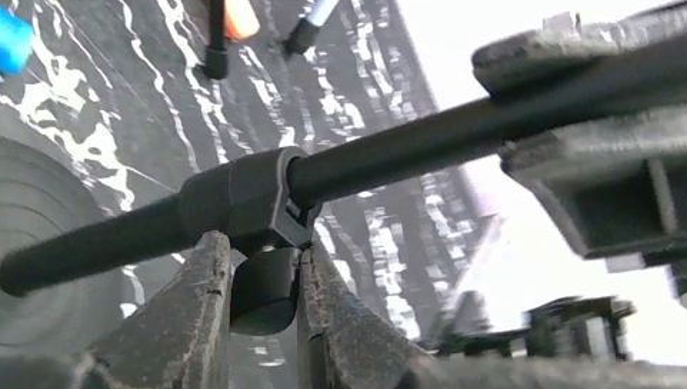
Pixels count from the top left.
(1) dist the spot at (660, 236) to the spot at (254, 279) (meters)? Answer in a sentence.
Solution: Going straight from the spot at (660, 236) to the spot at (254, 279) covers 0.107m.
(2) Along the camera's optical axis, how much farther is the spot at (36, 278) than the spot at (254, 279) (meters)? Answer in a sentence.
Solution: Taking the spot at (254, 279) as the reference, the spot at (36, 278) is farther away by 0.072m.
(3) Please verify whether the lens is less than 0.2m from the spot at (626, 145). Write 1 for yes and 0 for no.
Solution: 1
